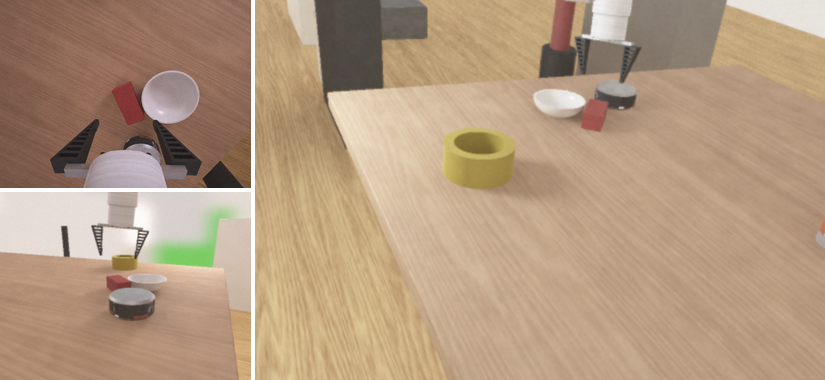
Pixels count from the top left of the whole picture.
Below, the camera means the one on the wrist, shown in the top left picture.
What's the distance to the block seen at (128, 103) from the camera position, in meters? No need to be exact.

That's 0.21m.

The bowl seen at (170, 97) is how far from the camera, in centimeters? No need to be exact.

23cm from the camera.

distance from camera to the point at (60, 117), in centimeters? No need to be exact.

It's 27cm away.

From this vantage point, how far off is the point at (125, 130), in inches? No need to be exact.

Approximately 10in.

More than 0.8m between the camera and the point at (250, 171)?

Yep.

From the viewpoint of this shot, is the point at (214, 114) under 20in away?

Yep.

